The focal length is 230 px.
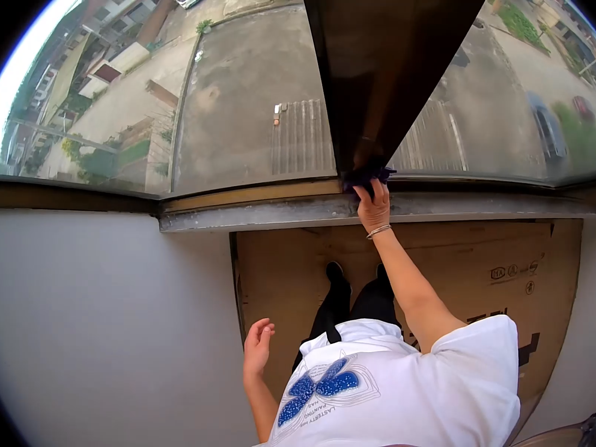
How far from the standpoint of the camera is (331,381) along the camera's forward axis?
0.27 metres

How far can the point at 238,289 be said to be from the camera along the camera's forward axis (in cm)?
144.1

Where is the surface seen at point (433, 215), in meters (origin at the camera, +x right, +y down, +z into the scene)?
(0.432, -0.031, 0.645)

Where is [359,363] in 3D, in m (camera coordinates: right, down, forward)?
(0.088, 0.202, 0.280)

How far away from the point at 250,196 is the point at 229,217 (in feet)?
0.34

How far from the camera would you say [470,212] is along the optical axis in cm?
61.7

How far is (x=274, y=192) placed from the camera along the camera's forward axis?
2.331 feet

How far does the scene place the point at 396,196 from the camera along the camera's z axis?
2.144 feet

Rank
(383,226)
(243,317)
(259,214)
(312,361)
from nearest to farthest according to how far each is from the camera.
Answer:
(312,361), (383,226), (259,214), (243,317)

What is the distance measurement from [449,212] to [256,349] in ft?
2.25

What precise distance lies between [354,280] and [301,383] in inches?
42.12

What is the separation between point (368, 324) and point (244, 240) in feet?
3.58

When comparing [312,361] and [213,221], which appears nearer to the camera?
[312,361]

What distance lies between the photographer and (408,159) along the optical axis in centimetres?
419.7

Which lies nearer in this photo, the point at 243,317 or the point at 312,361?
the point at 312,361

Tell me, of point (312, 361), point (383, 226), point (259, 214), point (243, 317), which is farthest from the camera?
point (243, 317)

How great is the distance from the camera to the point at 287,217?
72.0 centimetres

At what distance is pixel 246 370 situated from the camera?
0.39 meters

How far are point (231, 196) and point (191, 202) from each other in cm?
17.3

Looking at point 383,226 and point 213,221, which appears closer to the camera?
point 383,226

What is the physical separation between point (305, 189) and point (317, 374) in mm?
509

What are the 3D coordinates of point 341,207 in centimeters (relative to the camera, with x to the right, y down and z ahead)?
(13.1, -4.8, 68.8)

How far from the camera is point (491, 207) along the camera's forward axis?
59.2cm
